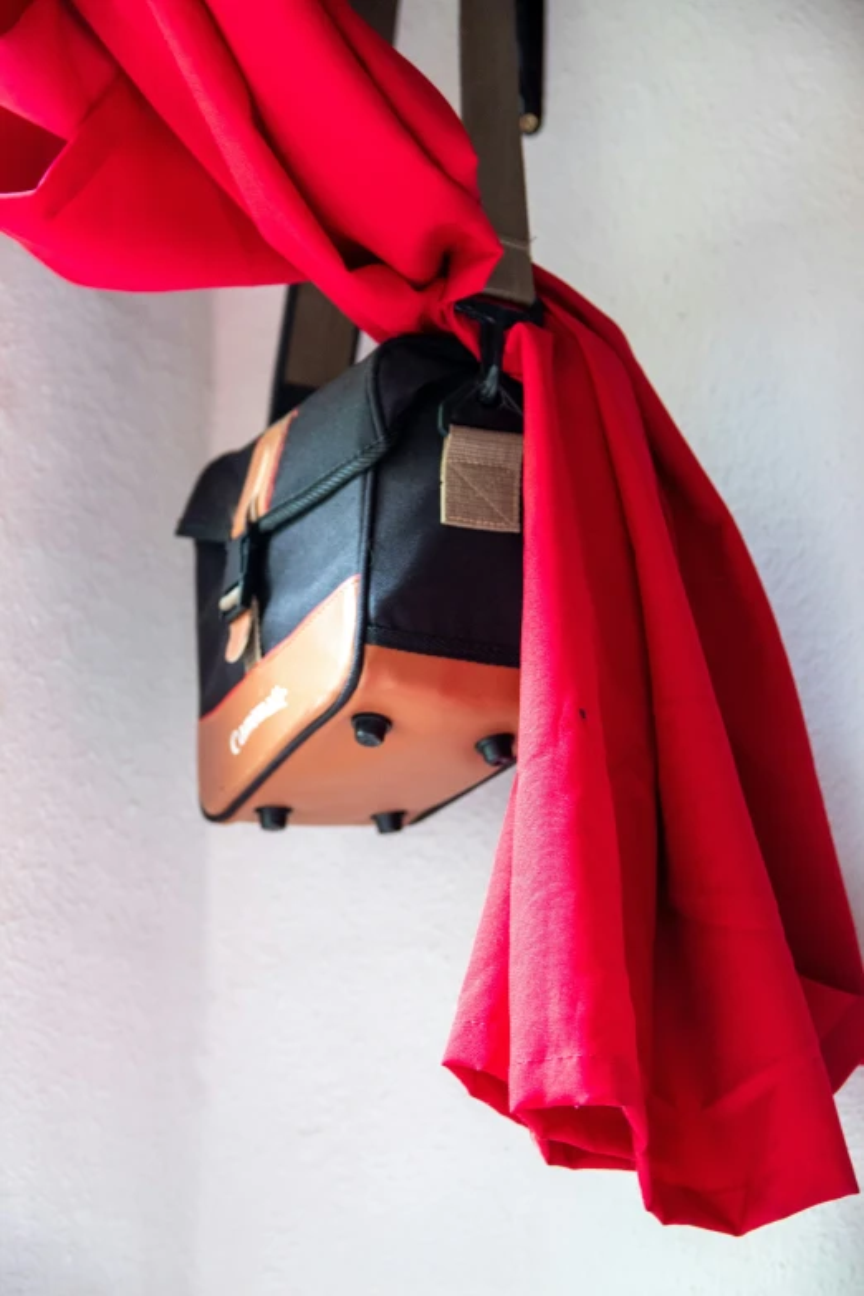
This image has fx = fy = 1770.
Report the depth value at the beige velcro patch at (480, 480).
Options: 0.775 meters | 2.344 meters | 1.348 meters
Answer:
0.775 meters
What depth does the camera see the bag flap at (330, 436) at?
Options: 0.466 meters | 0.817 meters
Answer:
0.817 meters
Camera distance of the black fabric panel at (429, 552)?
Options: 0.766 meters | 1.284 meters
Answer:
0.766 meters
